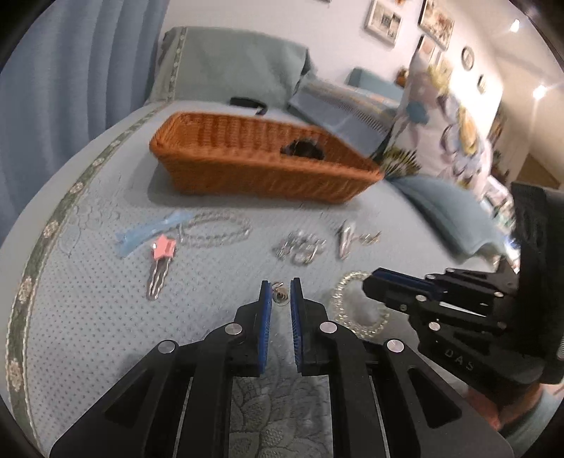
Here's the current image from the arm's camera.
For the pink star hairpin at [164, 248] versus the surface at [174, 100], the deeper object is the surface at [174, 100].
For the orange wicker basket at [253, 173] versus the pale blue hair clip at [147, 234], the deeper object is the orange wicker basket.
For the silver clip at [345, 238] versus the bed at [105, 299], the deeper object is the silver clip.
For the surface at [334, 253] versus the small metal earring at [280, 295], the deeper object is the surface at [334, 253].
